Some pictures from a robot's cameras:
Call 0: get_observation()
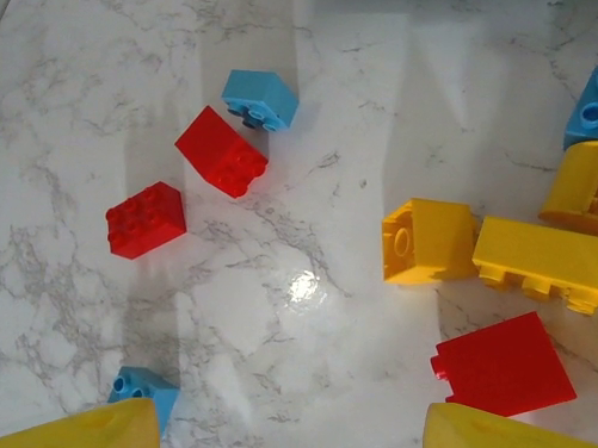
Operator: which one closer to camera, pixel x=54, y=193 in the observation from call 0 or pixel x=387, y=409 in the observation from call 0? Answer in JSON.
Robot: {"answer": "pixel x=387, y=409 in the observation from call 0"}
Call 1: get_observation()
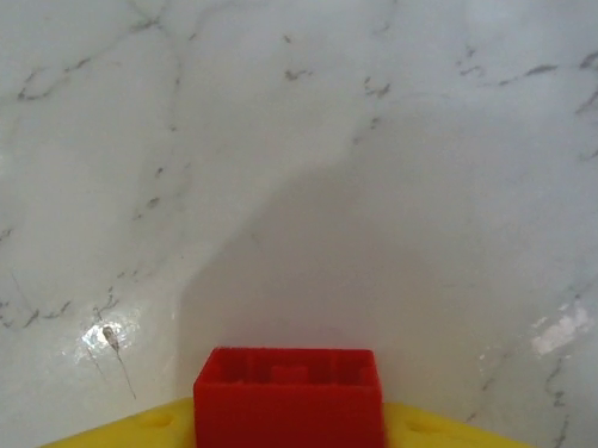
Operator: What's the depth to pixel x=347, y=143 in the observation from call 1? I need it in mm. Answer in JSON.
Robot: {"answer_mm": 84}
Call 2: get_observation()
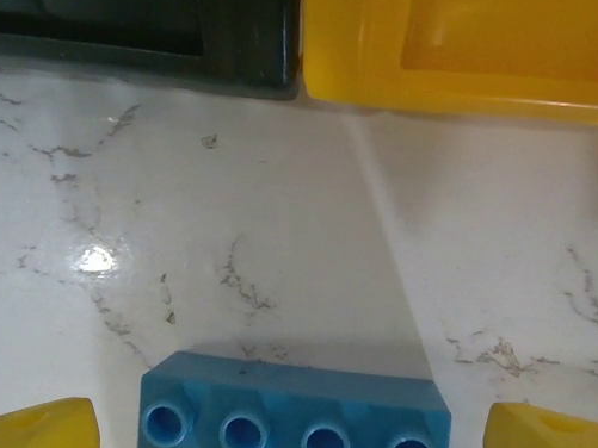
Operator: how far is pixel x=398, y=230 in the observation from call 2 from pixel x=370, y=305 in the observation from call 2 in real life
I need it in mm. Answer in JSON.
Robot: {"answer_mm": 19}
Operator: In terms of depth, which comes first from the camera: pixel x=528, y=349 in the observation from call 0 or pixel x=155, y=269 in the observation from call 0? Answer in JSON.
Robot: {"answer": "pixel x=528, y=349 in the observation from call 0"}
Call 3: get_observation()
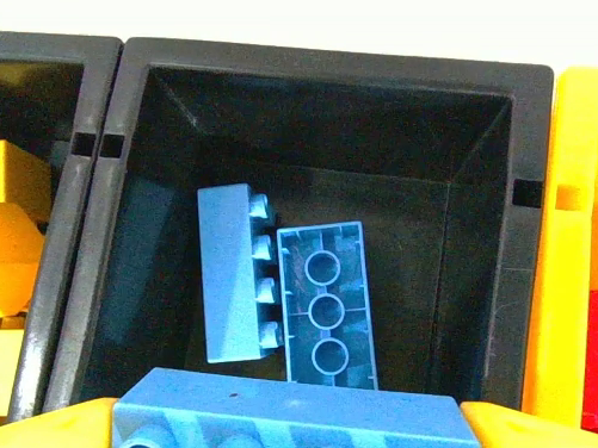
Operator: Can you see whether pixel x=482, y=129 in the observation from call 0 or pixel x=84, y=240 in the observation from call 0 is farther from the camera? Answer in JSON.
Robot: {"answer": "pixel x=84, y=240 in the observation from call 0"}
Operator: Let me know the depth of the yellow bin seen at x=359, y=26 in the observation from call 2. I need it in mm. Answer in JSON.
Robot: {"answer_mm": 69}
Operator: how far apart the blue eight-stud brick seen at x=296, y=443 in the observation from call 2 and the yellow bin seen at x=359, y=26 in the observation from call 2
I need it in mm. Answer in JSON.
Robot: {"answer_mm": 75}
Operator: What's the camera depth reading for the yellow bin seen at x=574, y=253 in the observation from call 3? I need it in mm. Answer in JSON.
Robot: {"answer_mm": 112}
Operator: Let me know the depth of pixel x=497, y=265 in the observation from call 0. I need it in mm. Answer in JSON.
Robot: {"answer_mm": 180}
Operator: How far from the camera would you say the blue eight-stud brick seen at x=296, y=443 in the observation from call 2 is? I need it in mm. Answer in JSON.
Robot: {"answer_mm": 89}
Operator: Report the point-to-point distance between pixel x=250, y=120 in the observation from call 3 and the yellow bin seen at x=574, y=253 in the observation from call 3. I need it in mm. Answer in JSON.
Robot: {"answer_mm": 105}
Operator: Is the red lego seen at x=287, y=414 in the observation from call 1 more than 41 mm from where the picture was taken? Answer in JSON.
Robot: {"answer": true}
